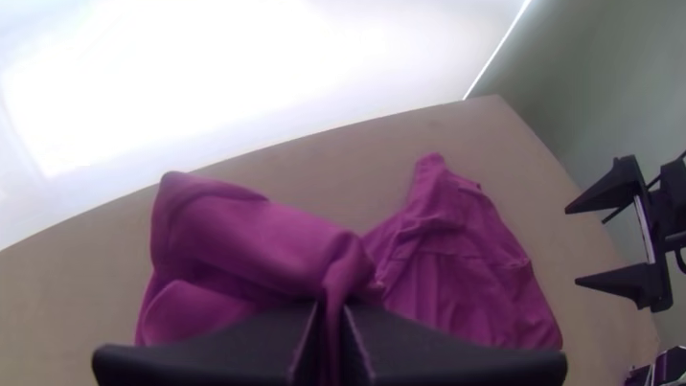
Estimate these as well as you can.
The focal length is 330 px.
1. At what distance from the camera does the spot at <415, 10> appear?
~0.643 meters
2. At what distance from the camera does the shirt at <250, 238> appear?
~0.106 meters
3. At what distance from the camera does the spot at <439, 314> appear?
~0.323 meters
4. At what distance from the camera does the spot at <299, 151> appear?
~0.418 meters
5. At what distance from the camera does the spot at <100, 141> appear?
~0.456 meters
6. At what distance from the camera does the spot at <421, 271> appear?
~0.348 meters
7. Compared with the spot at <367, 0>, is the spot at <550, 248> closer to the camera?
Yes
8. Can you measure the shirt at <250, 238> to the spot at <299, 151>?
~0.321 meters
